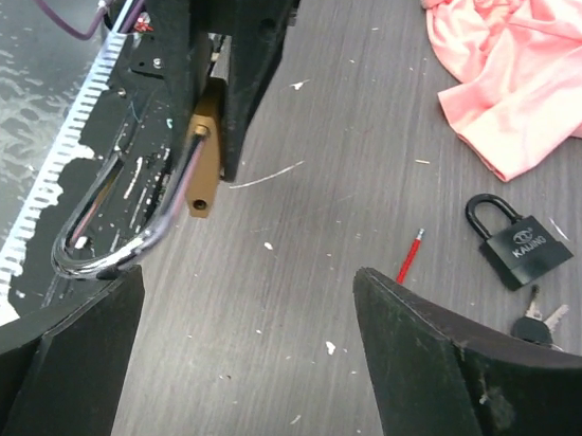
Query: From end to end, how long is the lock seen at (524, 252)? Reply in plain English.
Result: It comes to about 0.088 m.
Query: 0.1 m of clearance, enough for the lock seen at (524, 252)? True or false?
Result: True.
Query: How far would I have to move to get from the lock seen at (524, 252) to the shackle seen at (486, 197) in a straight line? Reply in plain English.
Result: It comes to 0.064 m.
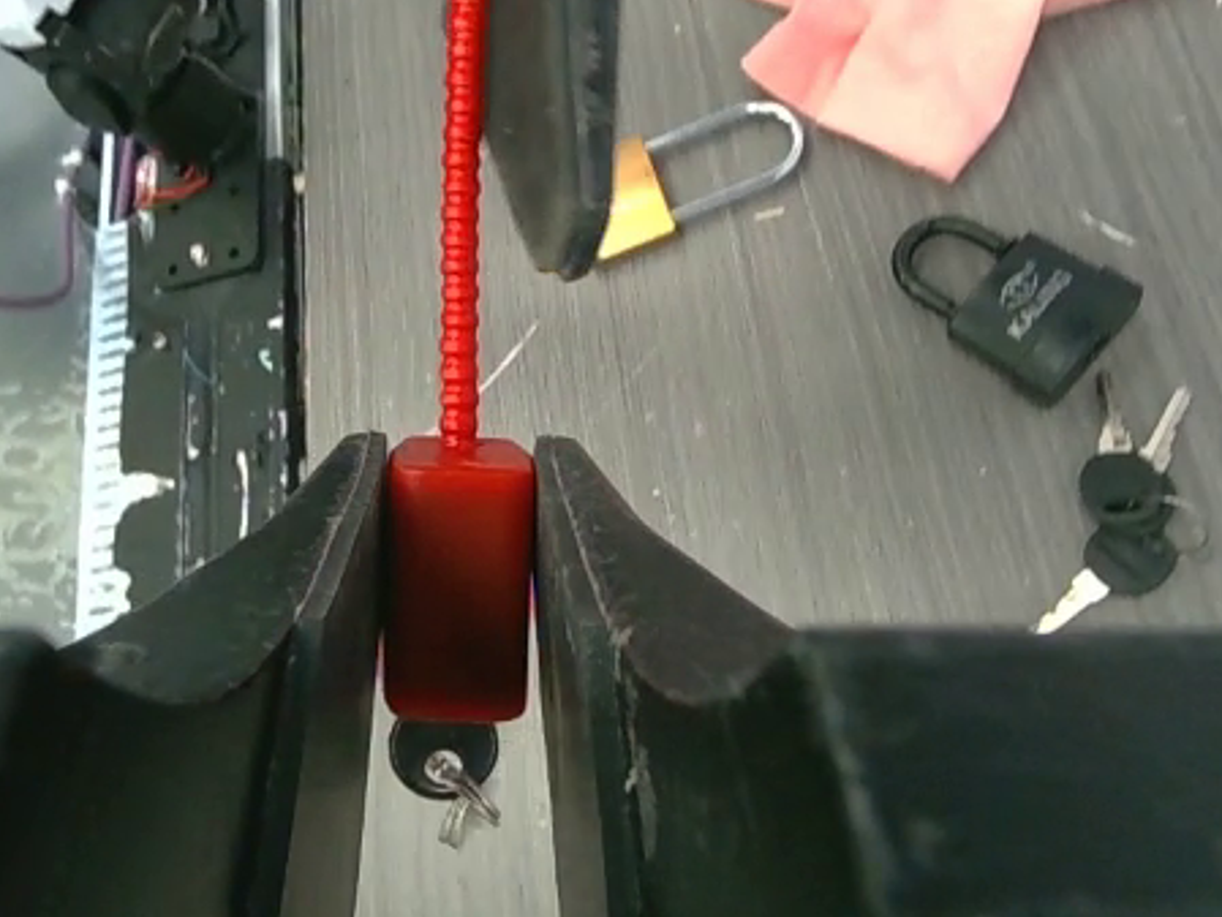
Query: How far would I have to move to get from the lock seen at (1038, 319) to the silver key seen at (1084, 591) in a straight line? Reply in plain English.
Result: It comes to 0.103 m.
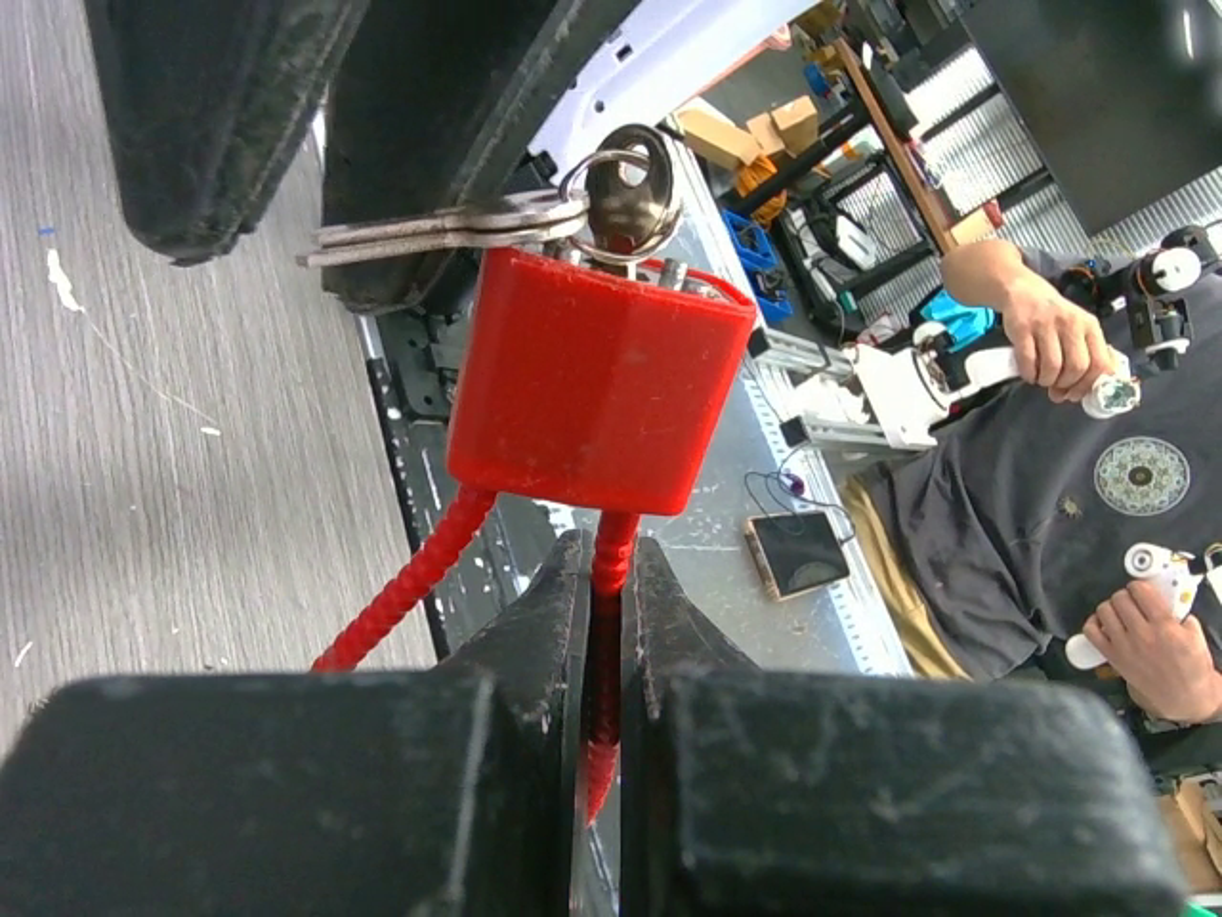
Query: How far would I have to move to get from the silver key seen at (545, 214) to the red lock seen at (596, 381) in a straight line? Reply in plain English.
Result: It comes to 0.020 m.
